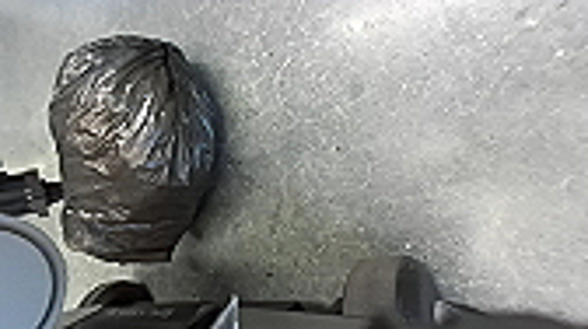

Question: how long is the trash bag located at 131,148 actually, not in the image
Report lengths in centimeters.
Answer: 31.6 cm.

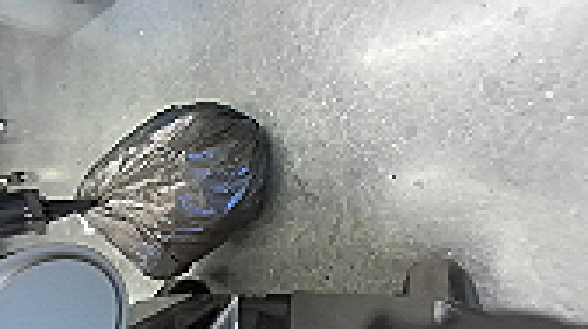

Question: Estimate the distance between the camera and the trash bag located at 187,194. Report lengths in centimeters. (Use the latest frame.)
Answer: 53.0 cm.

